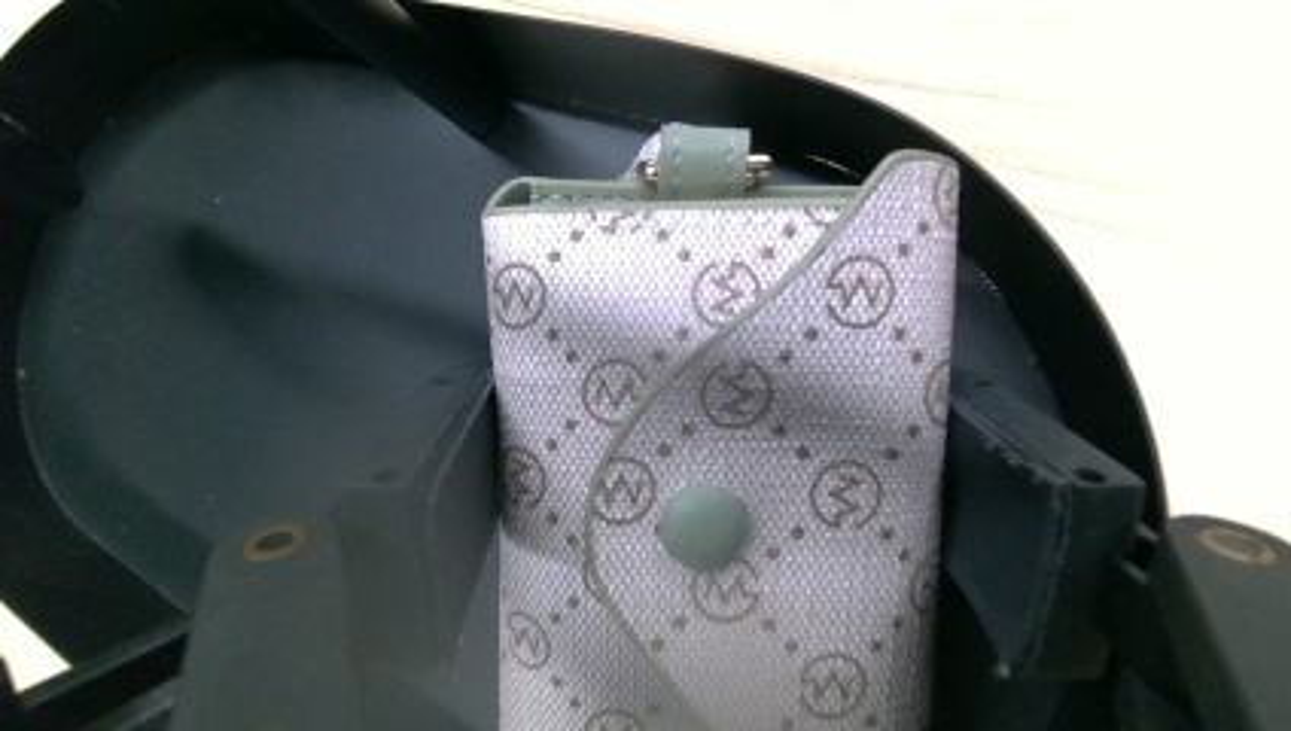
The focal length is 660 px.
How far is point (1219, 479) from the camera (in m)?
0.10
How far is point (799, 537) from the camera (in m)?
0.08
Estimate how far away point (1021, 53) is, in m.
0.12
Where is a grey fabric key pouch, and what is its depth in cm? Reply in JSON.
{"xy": [720, 309], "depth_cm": 7.8}
